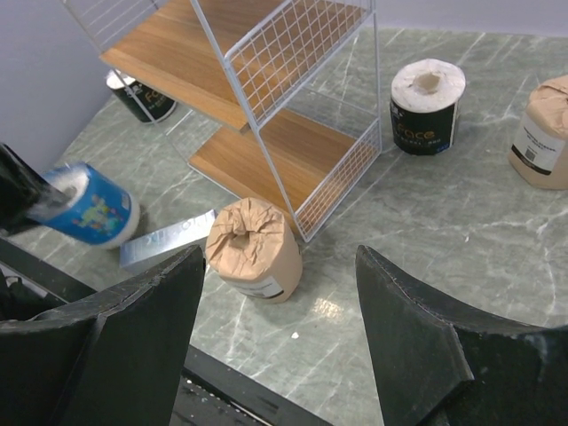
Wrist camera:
Nearer to camera: the spot at x=67, y=143, or the spot at x=510, y=92? The spot at x=510, y=92 sits closer.
Find out if the spot at x=553, y=27 is farther than 400 millimeters from the camera
True or false? True
Compare the depth of the spot at x=537, y=84 and the spot at x=426, y=99; which is closer to the camera? Looks like the spot at x=426, y=99.
Distance of the spot at x=537, y=84 relative to the spot at x=510, y=92? About 42 millimeters.
Give the 3D distance separating the spot at x=553, y=27 and the spot at x=307, y=343. Somewhere around 675 millimeters.
Give the depth of the spot at x=307, y=343 relative to the camera. I'd estimate 455 millimeters.
How far would I have to move to get from the spot at x=426, y=99 to the spot at x=67, y=143 in a straight line? roughly 805 millimeters
Guess how far the spot at x=225, y=308 is from the lens. The spot at x=225, y=308 sits about 509 millimeters away.
